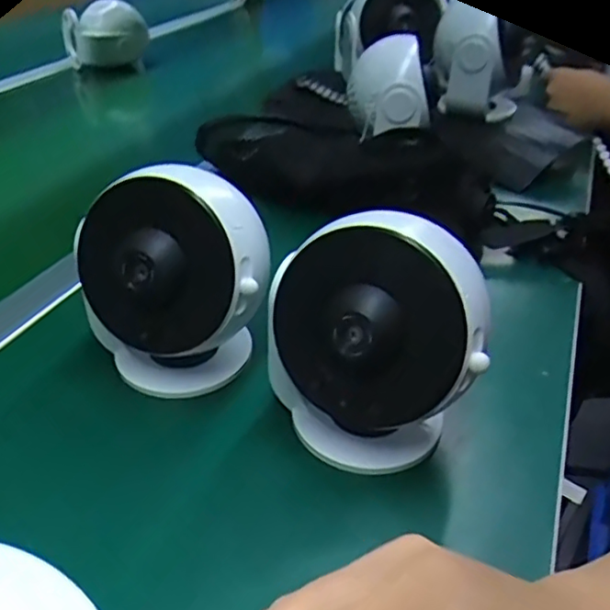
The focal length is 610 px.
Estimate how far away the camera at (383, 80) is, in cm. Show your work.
Edge pixels: (380, 39), (395, 129)
True size ≈ 8.8 cm
Size in pixels = √((395 − 380)² + (129 − 39)²) = 91 px
Depth = focal length × true size ÷ size in pixels = 610 × 8.8 ÷ 91 = 59.0 cm
